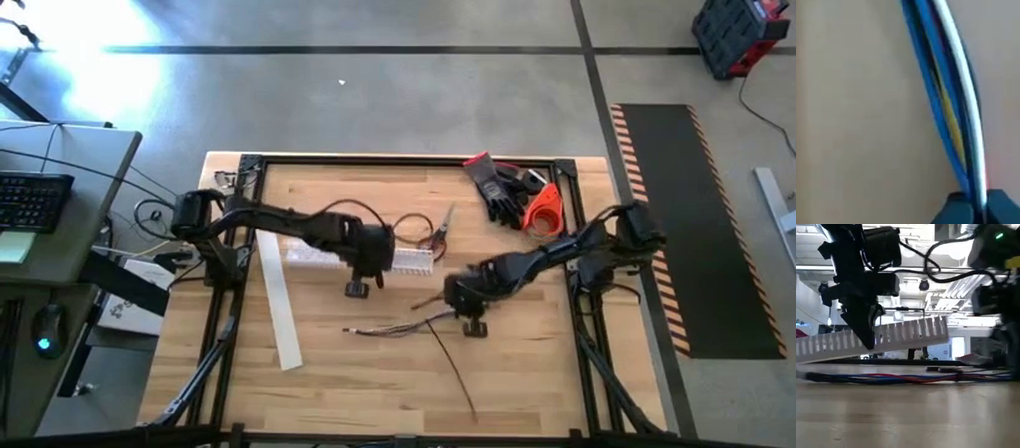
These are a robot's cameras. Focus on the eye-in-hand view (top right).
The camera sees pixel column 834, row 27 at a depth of 4.5 inches.
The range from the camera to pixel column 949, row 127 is 4.2 inches.
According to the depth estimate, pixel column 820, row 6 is 4.6 inches from the camera.
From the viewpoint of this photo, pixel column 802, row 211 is 4.7 inches away.
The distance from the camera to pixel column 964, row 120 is 4.1 inches.
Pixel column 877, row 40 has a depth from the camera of 4.4 inches.
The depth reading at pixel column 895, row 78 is 4.4 inches.
